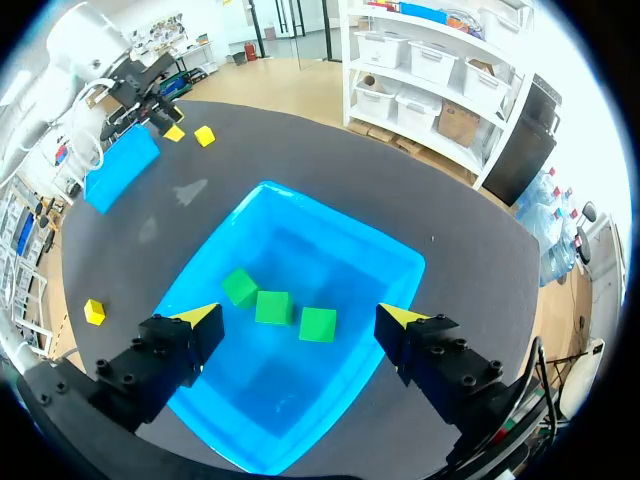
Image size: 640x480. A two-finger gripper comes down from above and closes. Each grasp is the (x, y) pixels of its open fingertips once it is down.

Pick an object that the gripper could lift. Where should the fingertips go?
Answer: [[276, 333], [280, 289]]

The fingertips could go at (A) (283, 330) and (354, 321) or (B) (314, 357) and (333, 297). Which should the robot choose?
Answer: B

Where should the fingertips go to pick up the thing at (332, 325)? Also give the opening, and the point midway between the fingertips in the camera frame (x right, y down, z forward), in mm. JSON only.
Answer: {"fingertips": [[318, 292], [318, 361]], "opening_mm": 68, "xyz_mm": [11, 89, 187]}

